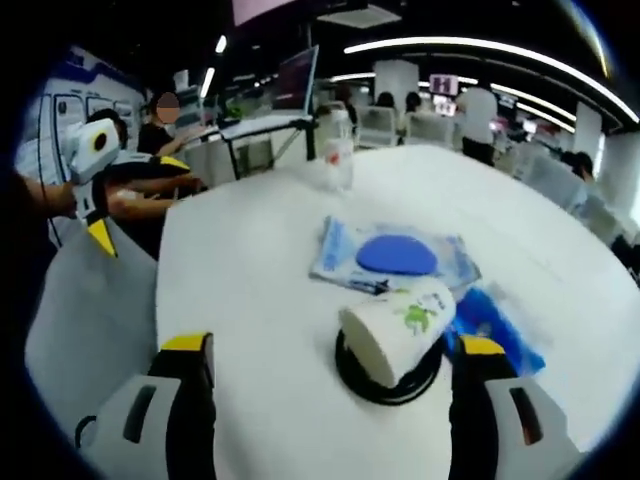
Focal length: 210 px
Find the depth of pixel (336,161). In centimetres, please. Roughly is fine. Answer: ~41 cm
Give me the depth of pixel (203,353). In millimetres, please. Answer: ~75 mm
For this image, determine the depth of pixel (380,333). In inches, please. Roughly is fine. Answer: ~5 in
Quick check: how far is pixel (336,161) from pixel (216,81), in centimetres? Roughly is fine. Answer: ~497 cm
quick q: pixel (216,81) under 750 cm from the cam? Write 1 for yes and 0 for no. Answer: 1
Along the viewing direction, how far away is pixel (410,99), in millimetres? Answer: ~1679 mm
